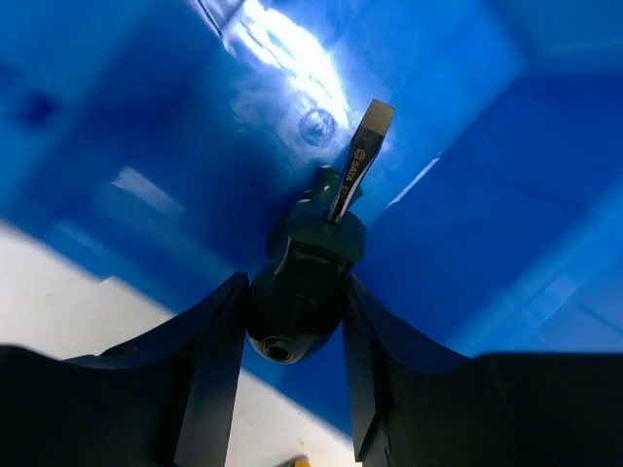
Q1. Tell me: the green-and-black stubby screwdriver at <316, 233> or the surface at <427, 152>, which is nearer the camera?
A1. The closer one is the green-and-black stubby screwdriver at <316, 233>.

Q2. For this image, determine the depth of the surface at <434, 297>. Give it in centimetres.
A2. The depth is 15.6 cm.

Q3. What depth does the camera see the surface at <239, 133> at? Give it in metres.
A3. It's roughly 0.200 m from the lens.

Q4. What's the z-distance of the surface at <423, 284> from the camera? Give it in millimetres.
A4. Close to 165 mm.

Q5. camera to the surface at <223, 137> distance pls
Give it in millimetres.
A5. I'd say 199 mm.

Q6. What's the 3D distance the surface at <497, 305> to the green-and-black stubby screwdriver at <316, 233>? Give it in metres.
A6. About 0.070 m apart.

